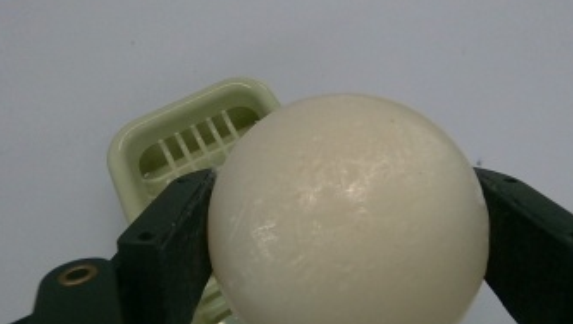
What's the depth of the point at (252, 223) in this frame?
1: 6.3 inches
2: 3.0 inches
2
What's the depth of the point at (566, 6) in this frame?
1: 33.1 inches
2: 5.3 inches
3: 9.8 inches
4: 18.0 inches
3
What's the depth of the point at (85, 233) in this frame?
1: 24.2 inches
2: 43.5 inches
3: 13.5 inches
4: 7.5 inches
4
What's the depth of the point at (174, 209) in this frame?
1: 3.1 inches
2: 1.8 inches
1
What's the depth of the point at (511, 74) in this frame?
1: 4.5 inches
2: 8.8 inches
2
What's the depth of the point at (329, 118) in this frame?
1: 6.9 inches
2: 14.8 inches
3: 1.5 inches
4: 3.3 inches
4
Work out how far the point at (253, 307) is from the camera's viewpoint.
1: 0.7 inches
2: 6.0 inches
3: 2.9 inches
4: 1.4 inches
3
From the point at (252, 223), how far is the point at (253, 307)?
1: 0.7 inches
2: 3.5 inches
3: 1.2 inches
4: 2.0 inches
1
